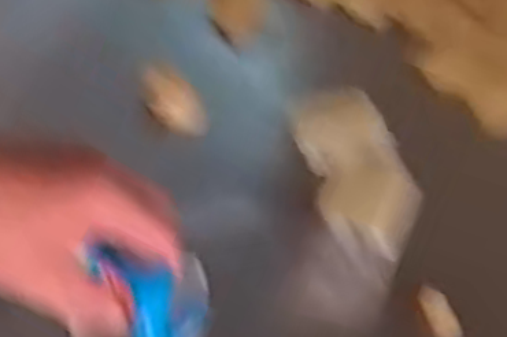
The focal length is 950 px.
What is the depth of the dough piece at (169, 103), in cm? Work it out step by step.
Edge pixels: (142, 71), (205, 132)
Physical size ≈ 6.6 cm
Size in the image = sqrt((205 - 142)^2 + (132 - 71)^2) = 88 px
Depth = focal length * physical size / size in the image = 950 * 6.6 / 88 = 71.2 cm
